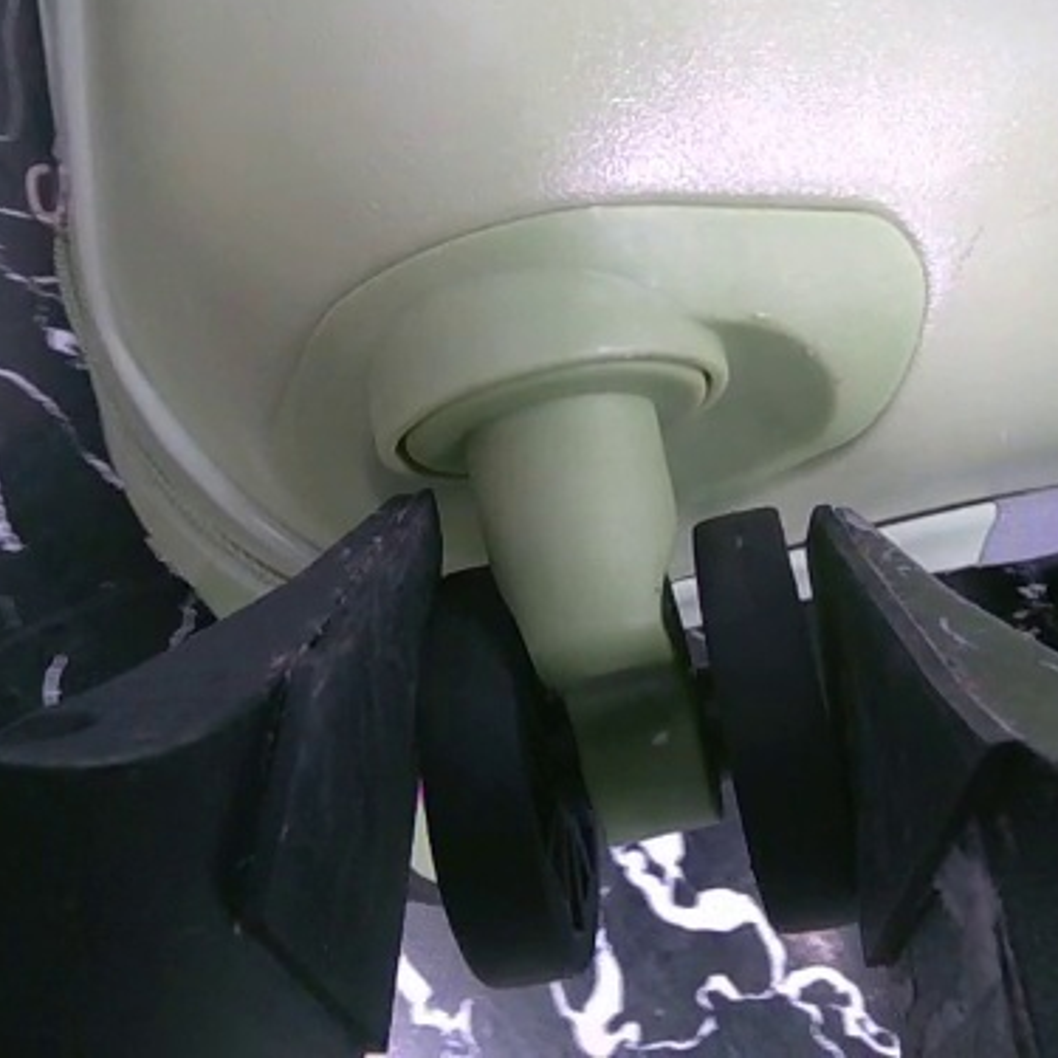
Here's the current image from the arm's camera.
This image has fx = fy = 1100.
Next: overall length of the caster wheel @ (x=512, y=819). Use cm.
Around 4.6 cm
